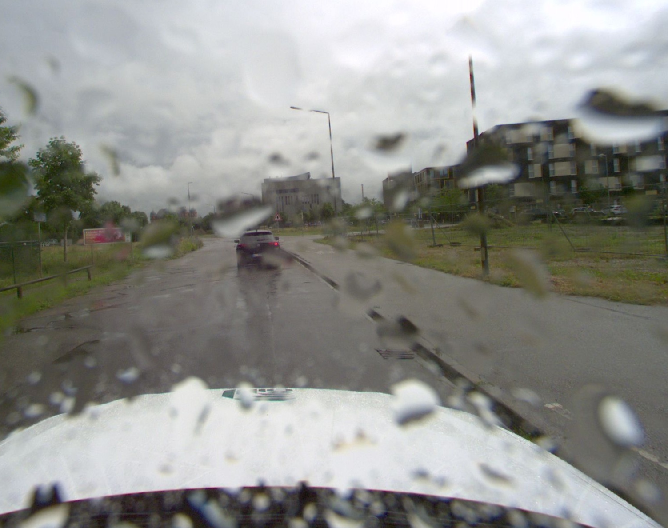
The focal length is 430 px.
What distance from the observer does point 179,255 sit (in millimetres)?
29397

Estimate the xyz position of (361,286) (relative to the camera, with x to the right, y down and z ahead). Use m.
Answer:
(0.53, 0.49, 10.55)

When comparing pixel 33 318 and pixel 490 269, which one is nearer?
pixel 33 318

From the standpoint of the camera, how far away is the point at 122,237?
69.9 feet

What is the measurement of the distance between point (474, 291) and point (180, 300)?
624 cm

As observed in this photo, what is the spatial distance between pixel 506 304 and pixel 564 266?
5273 mm

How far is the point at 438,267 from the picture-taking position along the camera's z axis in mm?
13198

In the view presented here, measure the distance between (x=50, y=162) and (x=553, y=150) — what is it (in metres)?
79.0

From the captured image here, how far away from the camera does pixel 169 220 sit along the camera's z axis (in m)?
53.5

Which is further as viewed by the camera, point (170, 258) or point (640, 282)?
point (170, 258)

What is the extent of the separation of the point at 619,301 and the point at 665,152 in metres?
88.0

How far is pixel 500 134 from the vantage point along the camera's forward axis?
78.3 m

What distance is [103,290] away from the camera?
13.7 meters

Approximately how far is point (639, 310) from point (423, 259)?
865 centimetres

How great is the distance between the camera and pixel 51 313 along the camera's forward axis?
8.62m

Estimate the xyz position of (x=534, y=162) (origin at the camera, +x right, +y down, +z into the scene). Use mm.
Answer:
(32462, -17208, 78902)

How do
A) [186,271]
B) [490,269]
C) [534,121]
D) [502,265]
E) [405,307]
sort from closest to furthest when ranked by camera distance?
[405,307] < [490,269] < [502,265] < [186,271] < [534,121]

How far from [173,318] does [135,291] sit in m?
4.72

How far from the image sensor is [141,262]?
2308 centimetres

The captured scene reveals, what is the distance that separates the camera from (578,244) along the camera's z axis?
61.9 ft

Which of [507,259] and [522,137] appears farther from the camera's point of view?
[522,137]

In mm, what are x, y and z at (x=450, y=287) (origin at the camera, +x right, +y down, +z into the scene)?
(2310, 450, 9813)

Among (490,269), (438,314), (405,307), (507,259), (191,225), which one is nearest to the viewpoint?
(438,314)
